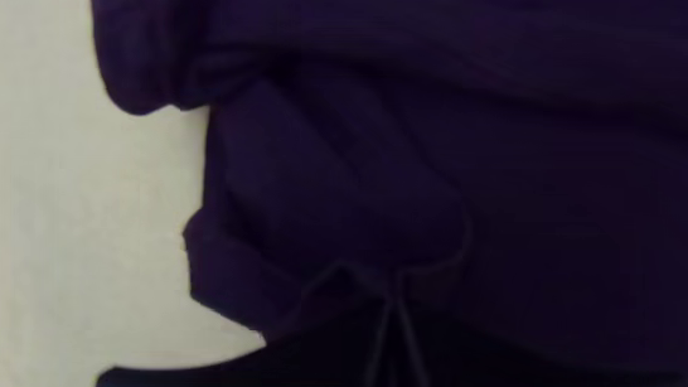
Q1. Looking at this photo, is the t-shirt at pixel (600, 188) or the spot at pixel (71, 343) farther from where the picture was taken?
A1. The spot at pixel (71, 343)

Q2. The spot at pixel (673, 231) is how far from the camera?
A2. 13.6 cm

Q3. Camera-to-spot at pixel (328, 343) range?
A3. 7.1 cm

